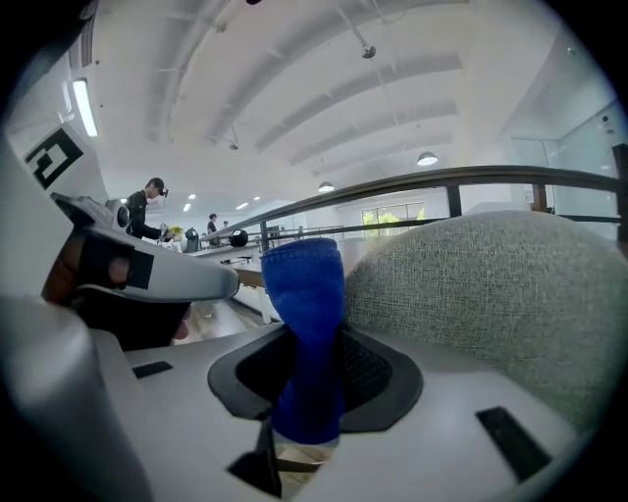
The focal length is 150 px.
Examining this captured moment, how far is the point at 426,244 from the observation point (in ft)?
0.28

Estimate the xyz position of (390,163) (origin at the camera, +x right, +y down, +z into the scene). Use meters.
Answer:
(2.773, -3.175, 4.720)

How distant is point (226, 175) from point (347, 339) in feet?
15.58

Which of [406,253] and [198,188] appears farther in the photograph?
[198,188]

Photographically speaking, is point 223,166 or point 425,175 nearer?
point 425,175

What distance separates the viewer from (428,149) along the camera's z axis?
363.1 cm

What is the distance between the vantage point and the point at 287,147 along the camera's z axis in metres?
4.17

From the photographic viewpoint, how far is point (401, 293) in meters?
0.09

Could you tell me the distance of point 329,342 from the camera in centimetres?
9.1

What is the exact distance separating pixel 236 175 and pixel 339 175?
3977mm

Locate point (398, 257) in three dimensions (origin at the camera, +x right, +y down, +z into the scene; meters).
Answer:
(0.056, 0.006, 0.092)

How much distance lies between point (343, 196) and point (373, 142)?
463.1 cm

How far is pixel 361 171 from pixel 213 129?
5176 mm

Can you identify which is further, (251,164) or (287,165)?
(287,165)

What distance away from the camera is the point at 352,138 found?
378.9 centimetres

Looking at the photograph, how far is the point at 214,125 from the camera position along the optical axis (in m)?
2.40

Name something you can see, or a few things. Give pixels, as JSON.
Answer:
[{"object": "dark metal railing", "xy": [492, 175]}]

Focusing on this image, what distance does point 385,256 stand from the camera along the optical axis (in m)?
0.10
